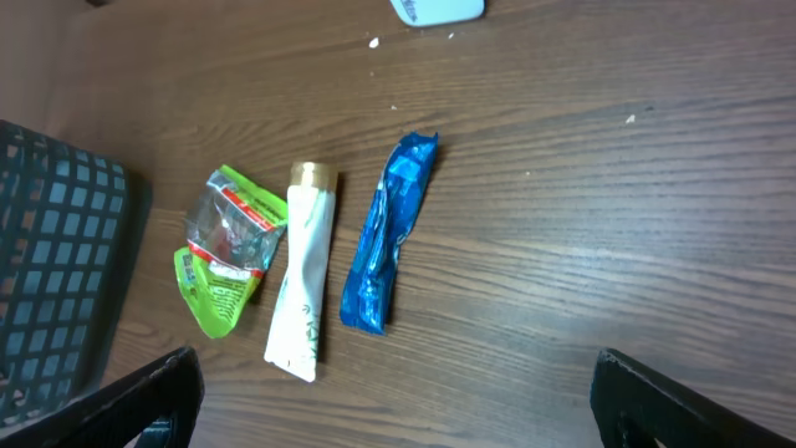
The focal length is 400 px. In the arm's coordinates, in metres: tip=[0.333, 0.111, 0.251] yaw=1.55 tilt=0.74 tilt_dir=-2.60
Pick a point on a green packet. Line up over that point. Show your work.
Green packet: pixel (236, 219)
Spot straight below the gripper: (535, 317)
Offset right in the image ~ -0.311 m
Offset up in the image ~ 0.099 m
Image right, in the arm's axes = (cos(yaw), sin(yaw)) = (cos(1.55), sin(1.55)) = (0.021, 1.000)
Image up, in the arm's axes = (-sin(yaw), cos(yaw)) = (-1.000, 0.021)
Move = offset right * image right + offset up * image up = -0.311 * (0.021, 1.000) + 0.099 * (-1.000, 0.021) = (-0.106, -0.309) m
New position = tip + move = (0.333, 0.111) + (-0.106, -0.309) = (0.227, -0.198) m
Distance to move = sqrt((-0.106)**2 + (-0.309)**2) = 0.327 m
Lined up to begin with (within 0.02 m)? 0.327 >= 0.02, so no
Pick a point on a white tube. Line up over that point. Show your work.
White tube: pixel (291, 347)
Spot straight below the gripper: (535, 317)
Offset right in the image ~ -0.228 m
Offset up in the image ~ -0.036 m
Image right, in the arm's axes = (cos(yaw), sin(yaw)) = (cos(1.55), sin(1.55)) = (0.021, 1.000)
Image up, in the arm's axes = (-sin(yaw), cos(yaw)) = (-1.000, 0.021)
Move = offset right * image right + offset up * image up = -0.228 * (0.021, 1.000) + (-0.036) * (-1.000, 0.021) = (0.031, -0.229) m
New position = tip + move = (0.333, 0.111) + (0.031, -0.229) = (0.364, -0.118) m
Distance to move = sqrt(0.031**2 + (-0.229)**2) = 0.231 m
Lined up to begin with (within 0.02 m)? 0.231 >= 0.02, so no
